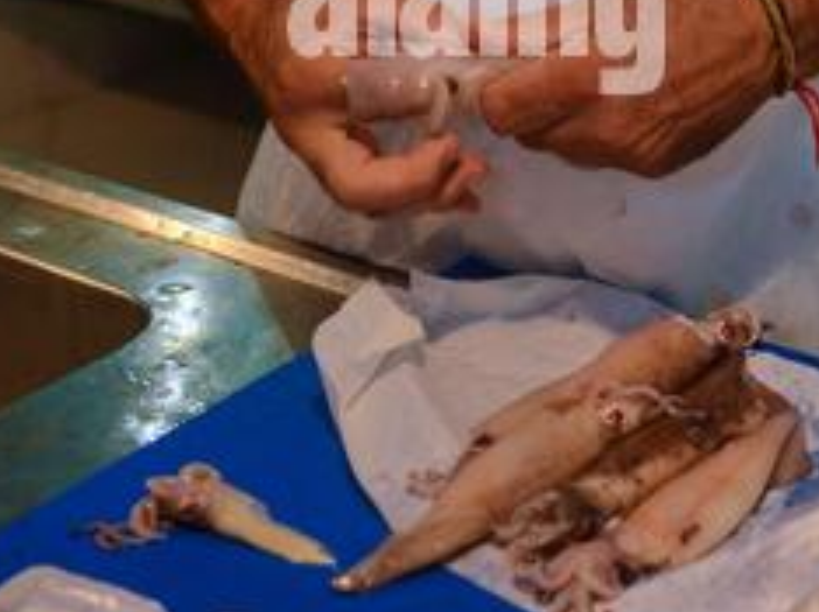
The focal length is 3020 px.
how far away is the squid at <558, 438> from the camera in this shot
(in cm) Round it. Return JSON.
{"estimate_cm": 139}
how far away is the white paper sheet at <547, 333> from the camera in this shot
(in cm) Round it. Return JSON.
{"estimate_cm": 153}
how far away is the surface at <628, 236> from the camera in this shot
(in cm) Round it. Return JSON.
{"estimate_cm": 159}
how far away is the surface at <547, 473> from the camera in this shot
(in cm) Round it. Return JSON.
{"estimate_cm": 138}
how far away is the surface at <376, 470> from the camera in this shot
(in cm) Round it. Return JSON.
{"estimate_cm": 141}
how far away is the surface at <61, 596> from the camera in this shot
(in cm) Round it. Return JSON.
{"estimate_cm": 130}
